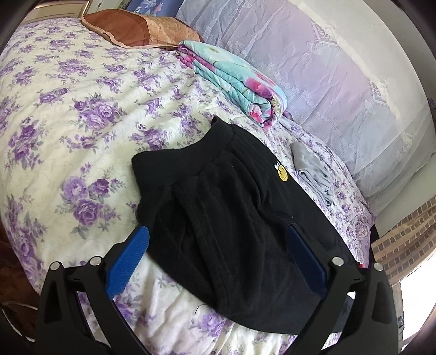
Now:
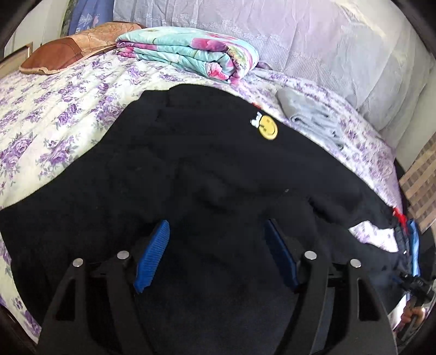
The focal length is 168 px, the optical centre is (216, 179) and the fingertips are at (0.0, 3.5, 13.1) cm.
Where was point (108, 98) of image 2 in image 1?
[187, 109]
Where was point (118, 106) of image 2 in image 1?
[191, 118]
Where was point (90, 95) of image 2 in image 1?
[168, 95]
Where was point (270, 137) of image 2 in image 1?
[283, 179]
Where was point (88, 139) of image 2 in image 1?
[174, 141]
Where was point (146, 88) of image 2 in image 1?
[208, 110]
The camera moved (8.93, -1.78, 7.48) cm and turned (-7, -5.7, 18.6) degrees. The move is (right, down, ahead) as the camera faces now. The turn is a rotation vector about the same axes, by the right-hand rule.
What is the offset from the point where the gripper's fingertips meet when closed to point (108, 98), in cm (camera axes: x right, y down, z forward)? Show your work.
Match in image 1: (187, 109)
Lens distortion: too large to triangulate
Estimated depth ≈ 18.5 cm
Right of the camera ≈ -15.7 cm
Down from the camera ≈ -11.7 cm
From the fingertips = (right, down, depth) - fingertips = (-15.7, -11.7, 18.5) - (0.0, 3.5, 13.1) = (-15.7, -15.2, 5.4) cm
Would the fingertips close on that exact spot? no
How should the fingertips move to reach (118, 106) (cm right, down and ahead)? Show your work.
Match in image 1: (191, 118)
Lens distortion: too large to triangulate
Estimated depth ≈ 20.0 cm
Right of the camera ≈ -14.5 cm
Down from the camera ≈ -10.8 cm
From the fingertips = (right, down, depth) - fingertips = (-14.5, -10.8, 20.0) - (0.0, 3.5, 13.1) = (-14.5, -14.3, 6.9) cm
Would the fingertips close on that exact spot? no
